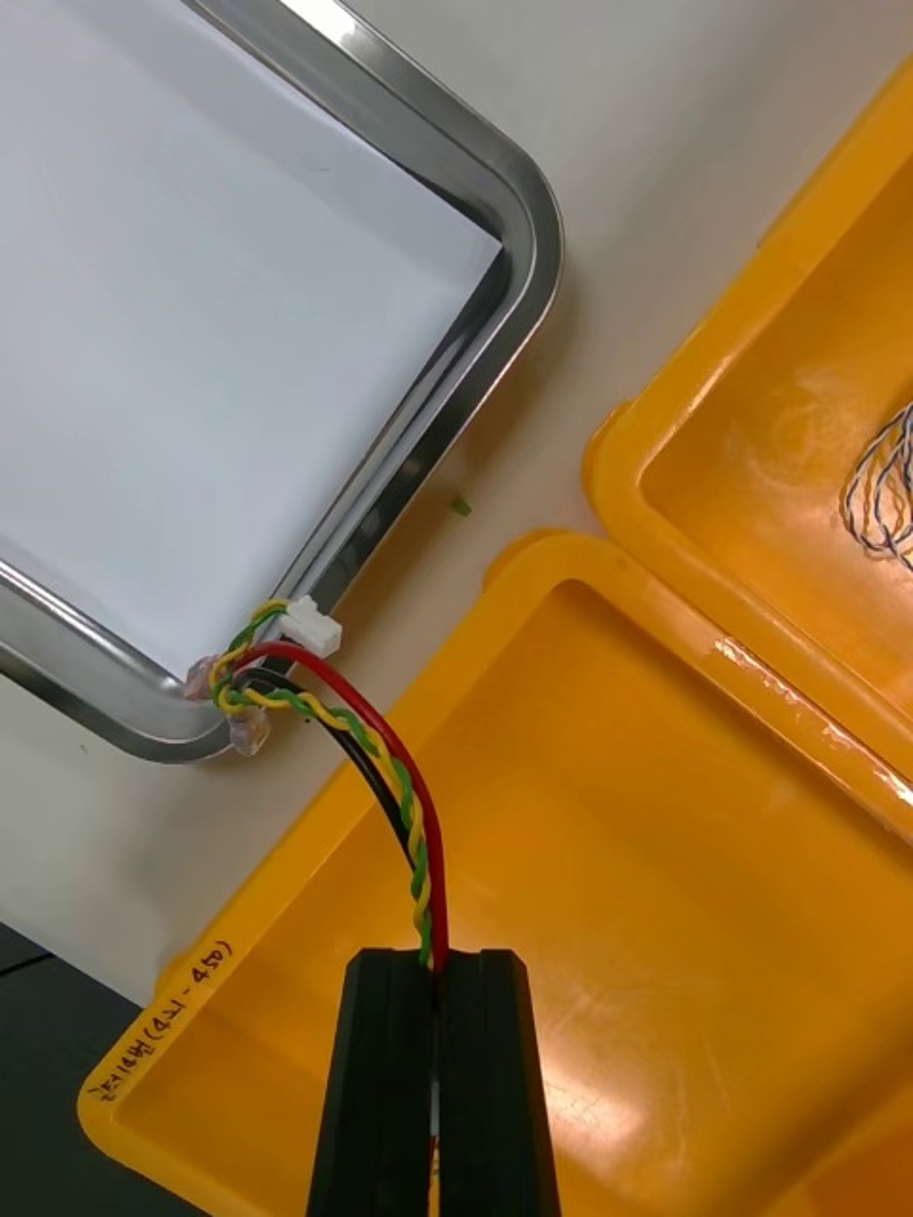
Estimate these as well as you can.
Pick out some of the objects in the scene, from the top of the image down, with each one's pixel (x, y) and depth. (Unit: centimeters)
- metal tray: [326, 52], 23.6 cm
- white paper sheet: [215, 295], 27.7 cm
- yellow plastic bin: [727, 478], 29.0 cm
- yellow plastic bin: [697, 879], 33.2 cm

